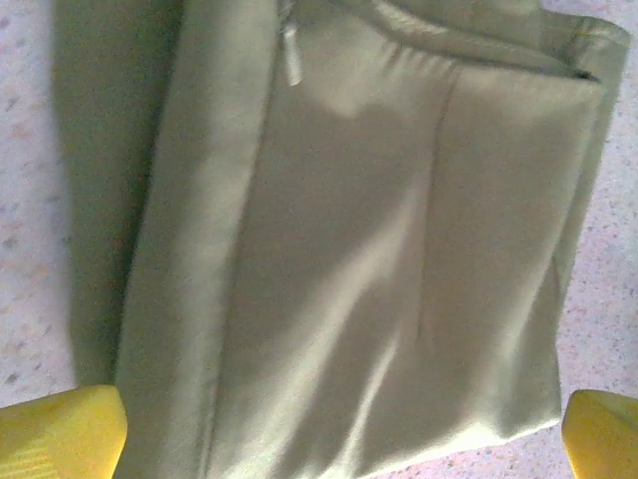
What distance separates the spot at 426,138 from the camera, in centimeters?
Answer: About 17.2 cm.
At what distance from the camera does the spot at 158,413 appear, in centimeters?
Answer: Roughly 12.3 cm from the viewpoint.
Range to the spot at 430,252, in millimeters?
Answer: Estimated at 183 mm.
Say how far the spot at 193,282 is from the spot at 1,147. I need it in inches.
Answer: approx 2.6 in
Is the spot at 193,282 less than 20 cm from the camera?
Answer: yes
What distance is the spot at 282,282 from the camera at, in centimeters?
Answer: I'd estimate 14.0 cm.
